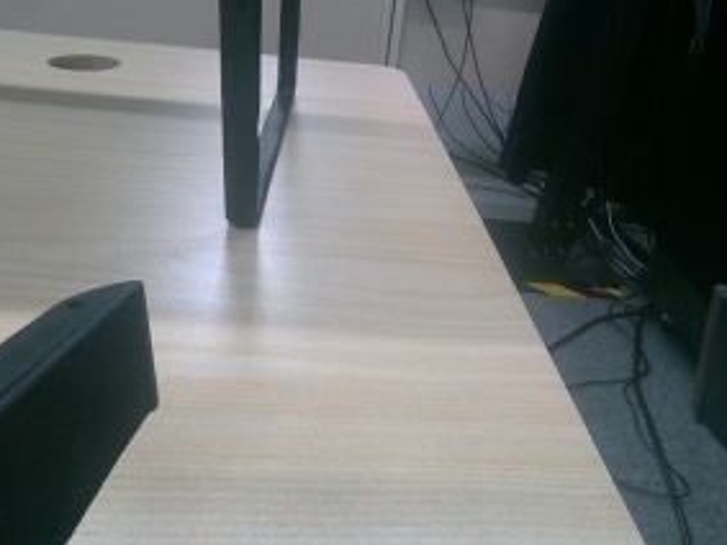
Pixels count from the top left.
What's the depth of point (124, 248) in this frame?
a. 38.8 cm b. 19.2 cm
b.
Compare the depth of point (669, 140) and point (183, 505). Which is farther?
a. point (669, 140) b. point (183, 505)
a.
How far would I have to move to get from point (183, 505) to point (669, 140) in a straight line?
a. 130.1 cm b. 257.4 cm
a.
I'm trying to figure out if point (396, 268) or point (640, 78) is closer to the camera. Which?
a. point (640, 78) b. point (396, 268)
b.
